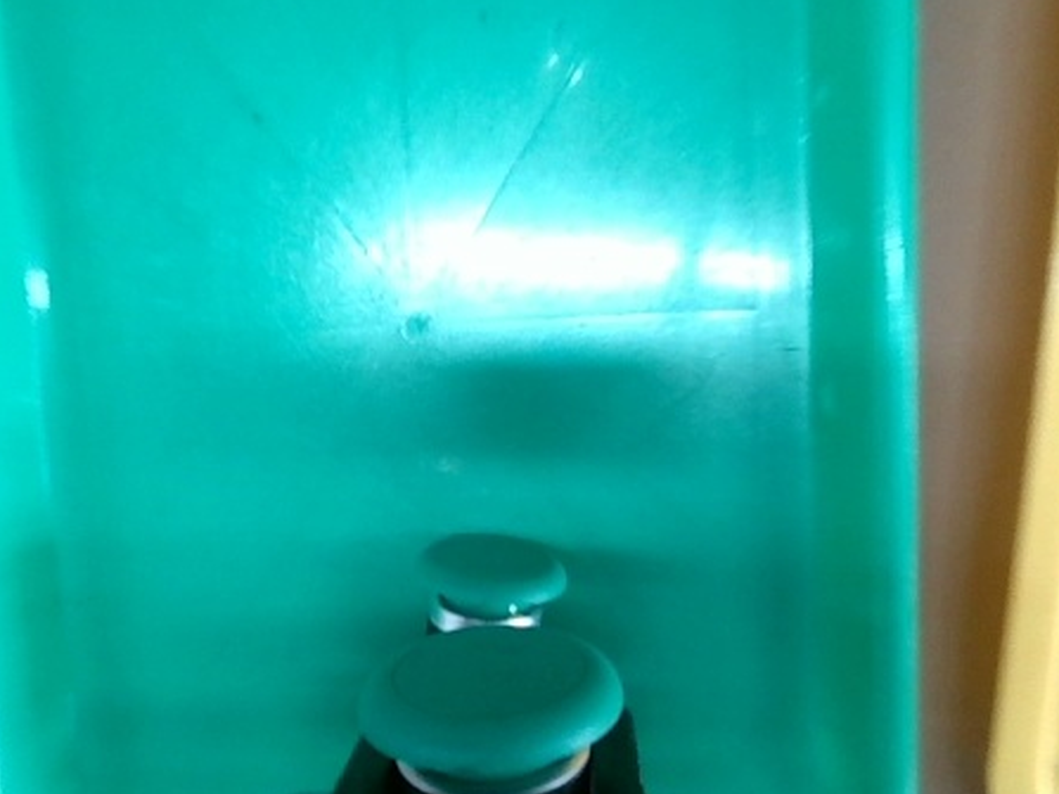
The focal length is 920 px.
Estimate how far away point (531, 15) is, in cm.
23.9
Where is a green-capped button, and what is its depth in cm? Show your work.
Location: (489, 702)
Endpoints: (361, 703), (619, 715)
Span in pixels = sqrt((619 - 361)^2 + (715 - 703)^2) = 258 px
Physical span ≈ 3.8 cm
Depth = focal length * physical span / span in pixels = 920 * 3.8 / 258 = 13.6 cm
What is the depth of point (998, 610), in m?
0.26
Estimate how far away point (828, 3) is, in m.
0.23
